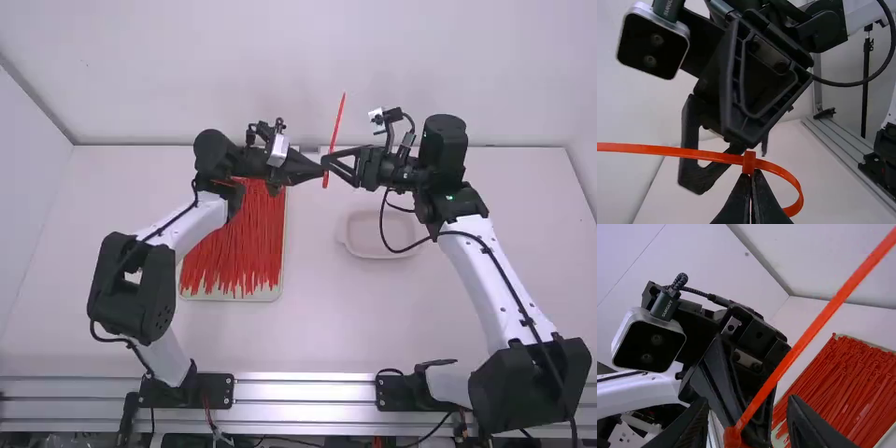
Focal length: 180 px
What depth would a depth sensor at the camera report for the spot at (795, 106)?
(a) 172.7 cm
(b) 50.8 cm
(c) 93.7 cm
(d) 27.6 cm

c

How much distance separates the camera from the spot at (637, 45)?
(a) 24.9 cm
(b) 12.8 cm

b

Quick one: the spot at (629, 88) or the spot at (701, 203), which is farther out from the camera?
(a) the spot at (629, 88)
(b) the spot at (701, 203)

a

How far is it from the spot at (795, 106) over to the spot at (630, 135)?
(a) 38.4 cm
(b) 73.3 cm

b

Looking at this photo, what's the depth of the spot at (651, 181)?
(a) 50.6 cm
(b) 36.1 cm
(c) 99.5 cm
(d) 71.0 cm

d

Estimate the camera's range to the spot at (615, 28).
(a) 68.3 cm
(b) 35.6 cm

a

